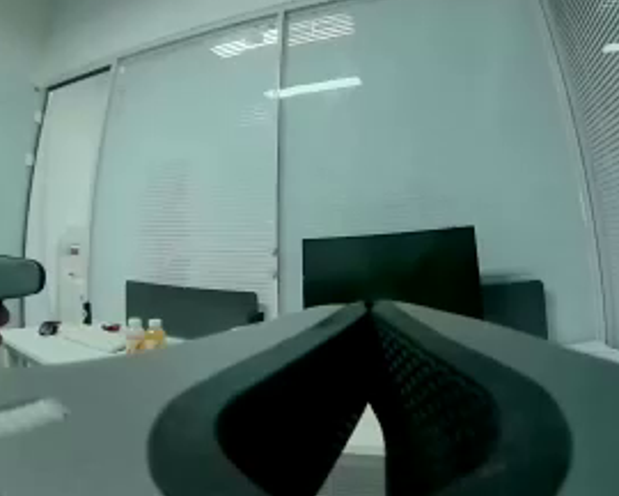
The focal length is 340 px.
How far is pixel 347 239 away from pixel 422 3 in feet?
3.48

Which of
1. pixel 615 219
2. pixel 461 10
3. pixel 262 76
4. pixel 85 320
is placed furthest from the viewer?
pixel 85 320

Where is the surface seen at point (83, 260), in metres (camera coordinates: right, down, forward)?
(-1.289, 0.129, 1.941)

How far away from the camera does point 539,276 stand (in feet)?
3.55

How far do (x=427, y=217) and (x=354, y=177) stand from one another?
0.32m

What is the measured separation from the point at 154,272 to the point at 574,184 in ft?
6.11

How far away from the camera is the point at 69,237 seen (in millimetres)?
2030

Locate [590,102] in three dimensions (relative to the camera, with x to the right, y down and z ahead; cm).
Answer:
(91.5, -42.8, 82.8)

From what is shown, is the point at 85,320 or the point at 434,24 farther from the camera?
the point at 85,320

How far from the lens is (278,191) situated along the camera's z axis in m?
1.46

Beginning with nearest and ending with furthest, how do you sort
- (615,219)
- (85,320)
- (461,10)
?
(615,219) < (461,10) < (85,320)

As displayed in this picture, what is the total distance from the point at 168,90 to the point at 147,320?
115.4 centimetres

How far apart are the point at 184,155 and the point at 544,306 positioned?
1.66 metres

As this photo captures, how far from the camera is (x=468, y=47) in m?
1.12

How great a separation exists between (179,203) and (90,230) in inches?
27.17

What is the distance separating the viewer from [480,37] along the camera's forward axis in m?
1.09

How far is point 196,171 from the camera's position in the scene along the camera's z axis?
1624mm

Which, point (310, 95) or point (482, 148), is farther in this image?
point (310, 95)

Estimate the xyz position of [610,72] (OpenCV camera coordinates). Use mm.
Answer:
(841, -444, 652)

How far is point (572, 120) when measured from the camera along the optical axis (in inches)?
38.37

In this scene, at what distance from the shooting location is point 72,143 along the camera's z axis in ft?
6.77

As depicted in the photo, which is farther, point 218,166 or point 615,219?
point 218,166

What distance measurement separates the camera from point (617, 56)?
0.59 metres
